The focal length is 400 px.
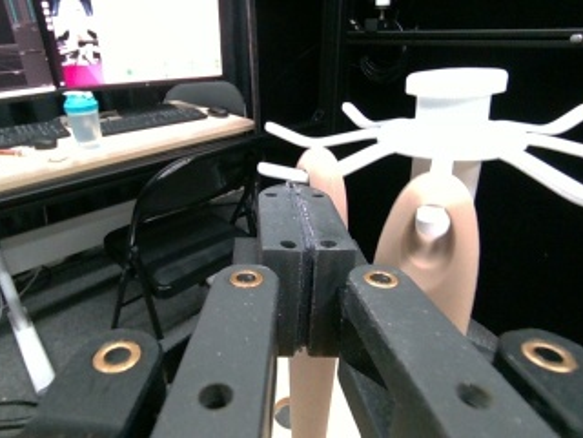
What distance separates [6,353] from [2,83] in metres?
0.965

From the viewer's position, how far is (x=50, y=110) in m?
1.422

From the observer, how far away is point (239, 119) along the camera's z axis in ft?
4.784

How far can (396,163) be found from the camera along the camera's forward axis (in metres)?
1.411

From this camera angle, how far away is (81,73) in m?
1.348

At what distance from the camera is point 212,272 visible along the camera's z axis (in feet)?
4.040

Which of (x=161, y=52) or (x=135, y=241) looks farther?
(x=161, y=52)

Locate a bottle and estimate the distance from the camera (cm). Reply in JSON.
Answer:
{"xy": [82, 117], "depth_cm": 111.7}

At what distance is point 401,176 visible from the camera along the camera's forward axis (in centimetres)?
141.1

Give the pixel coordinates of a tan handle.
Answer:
(325,172)

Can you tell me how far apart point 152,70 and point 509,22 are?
1190 mm

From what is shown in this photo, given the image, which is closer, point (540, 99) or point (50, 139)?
point (540, 99)

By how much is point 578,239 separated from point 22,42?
1743mm

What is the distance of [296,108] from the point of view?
1416 millimetres

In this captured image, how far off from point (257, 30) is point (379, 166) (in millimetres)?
634

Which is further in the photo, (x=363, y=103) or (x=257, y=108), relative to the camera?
(x=363, y=103)

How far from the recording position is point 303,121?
1.459m

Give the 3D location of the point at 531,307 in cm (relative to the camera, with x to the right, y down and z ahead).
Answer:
(70.9, 26.3, 122.1)

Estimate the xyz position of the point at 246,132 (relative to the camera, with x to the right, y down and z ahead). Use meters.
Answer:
(-0.164, -0.313, 1.427)
